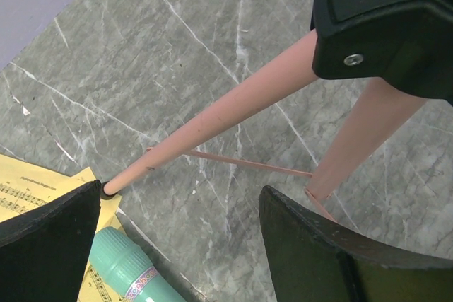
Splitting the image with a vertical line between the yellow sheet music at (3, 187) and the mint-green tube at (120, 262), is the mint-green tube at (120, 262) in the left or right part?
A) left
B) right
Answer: B) right
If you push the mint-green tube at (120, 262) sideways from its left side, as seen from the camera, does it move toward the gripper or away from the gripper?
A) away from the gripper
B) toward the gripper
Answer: B) toward the gripper
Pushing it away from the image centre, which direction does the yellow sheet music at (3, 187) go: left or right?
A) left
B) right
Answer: A) left
